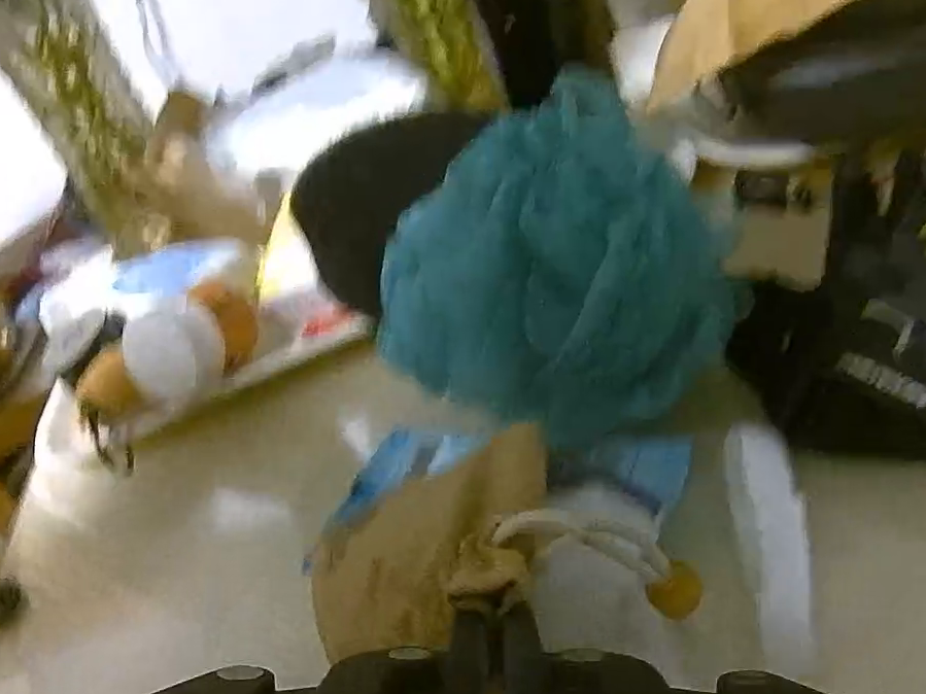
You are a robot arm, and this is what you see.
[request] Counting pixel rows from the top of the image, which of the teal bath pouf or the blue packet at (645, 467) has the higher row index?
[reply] the blue packet
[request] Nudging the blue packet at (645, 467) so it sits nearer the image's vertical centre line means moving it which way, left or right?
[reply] left
